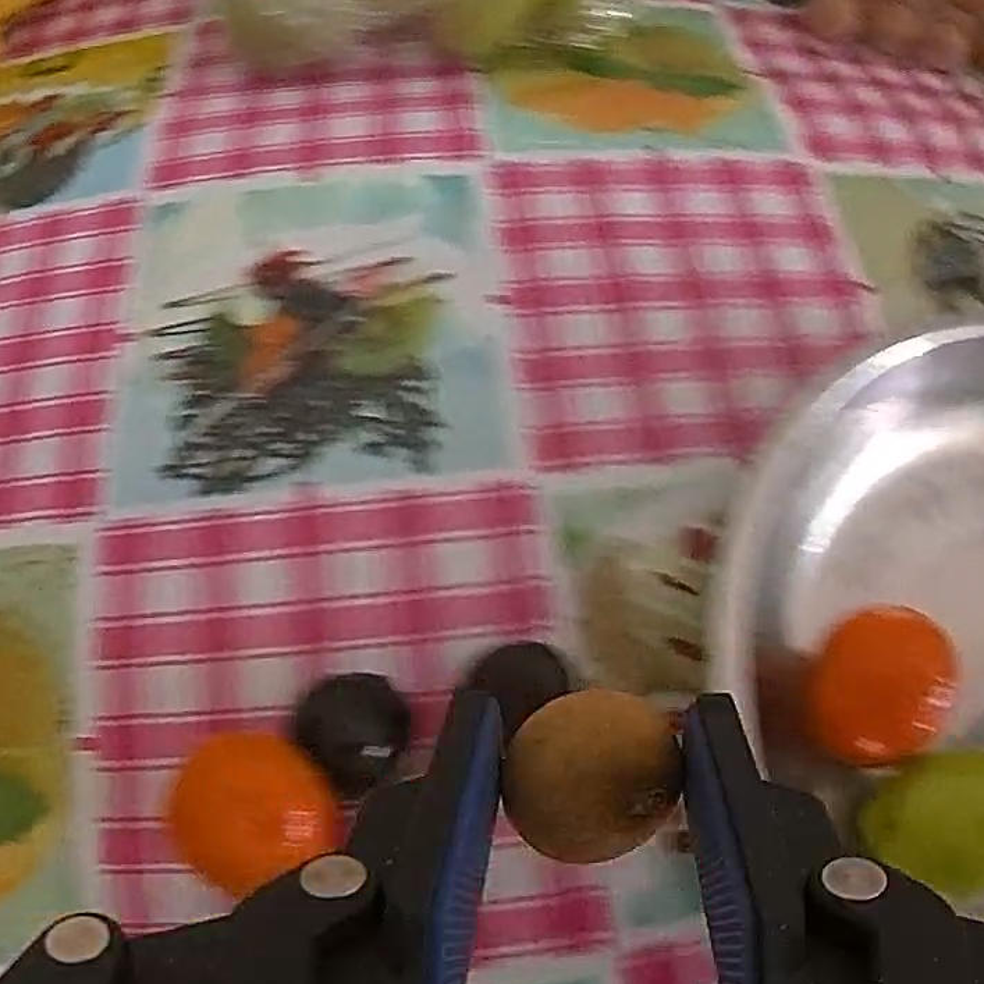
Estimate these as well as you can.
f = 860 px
please estimate depth for the brown fuzzy kiwi near (593, 770) Answer: Approx. 11.3 cm.
please estimate depth for the orange near (880, 693) Answer: Approx. 18.7 cm.
how wide the brown fuzzy kiwi near (593, 770) is? Answer: Approx. 2.7 cm.
